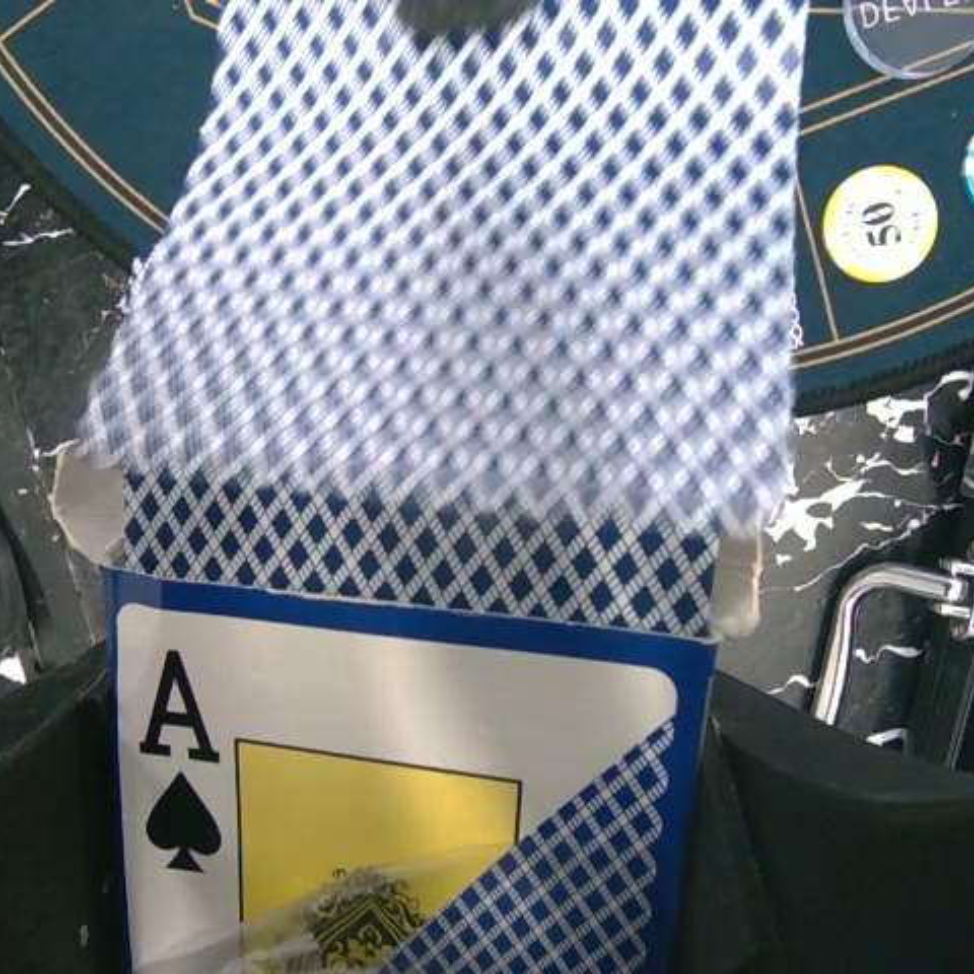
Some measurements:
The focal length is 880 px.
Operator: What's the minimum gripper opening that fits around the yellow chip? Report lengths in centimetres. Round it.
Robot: 4 cm
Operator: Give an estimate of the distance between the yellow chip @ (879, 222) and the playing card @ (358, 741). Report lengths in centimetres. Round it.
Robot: 31 cm
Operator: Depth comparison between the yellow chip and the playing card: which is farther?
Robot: the yellow chip
